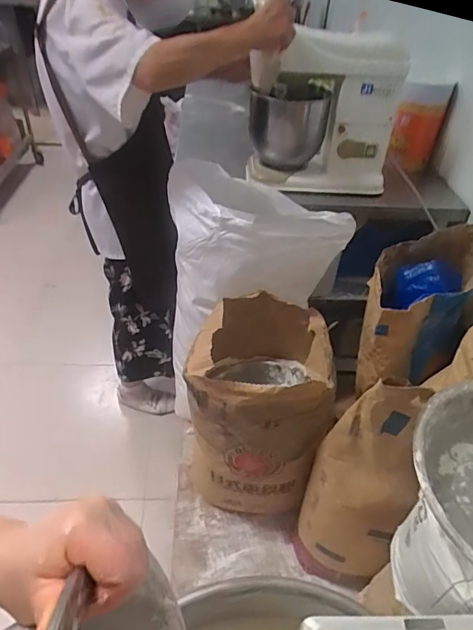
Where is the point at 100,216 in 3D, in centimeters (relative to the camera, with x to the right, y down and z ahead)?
(-37.0, -26.9, 125.0)

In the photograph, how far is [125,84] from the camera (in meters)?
0.929

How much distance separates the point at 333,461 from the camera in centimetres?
90.9

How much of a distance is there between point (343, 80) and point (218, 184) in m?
0.444

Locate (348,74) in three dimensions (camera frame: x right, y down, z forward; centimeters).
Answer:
(29.5, -63.3, 122.8)

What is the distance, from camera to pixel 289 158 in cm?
132.7

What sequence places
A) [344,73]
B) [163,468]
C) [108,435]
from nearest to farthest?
[344,73], [163,468], [108,435]

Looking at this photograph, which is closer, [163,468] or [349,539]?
[349,539]

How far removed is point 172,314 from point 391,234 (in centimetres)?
70.8

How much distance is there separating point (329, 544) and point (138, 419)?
875 mm

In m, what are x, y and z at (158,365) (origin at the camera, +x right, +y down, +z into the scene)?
(-0.267, 0.174, 1.552)

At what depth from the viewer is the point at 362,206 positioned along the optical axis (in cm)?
132.4

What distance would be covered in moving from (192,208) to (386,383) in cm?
60.4

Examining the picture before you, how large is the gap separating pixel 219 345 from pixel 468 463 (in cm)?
65.1

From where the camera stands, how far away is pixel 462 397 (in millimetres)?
634

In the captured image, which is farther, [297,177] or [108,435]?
[108,435]

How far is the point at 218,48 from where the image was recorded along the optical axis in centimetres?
92.2

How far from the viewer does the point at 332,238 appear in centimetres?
109.0

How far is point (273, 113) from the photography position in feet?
4.347

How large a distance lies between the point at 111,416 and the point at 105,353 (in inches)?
10.82

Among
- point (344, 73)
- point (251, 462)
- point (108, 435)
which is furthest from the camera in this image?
point (108, 435)

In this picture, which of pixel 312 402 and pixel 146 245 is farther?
pixel 146 245

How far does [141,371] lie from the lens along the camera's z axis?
156.8cm
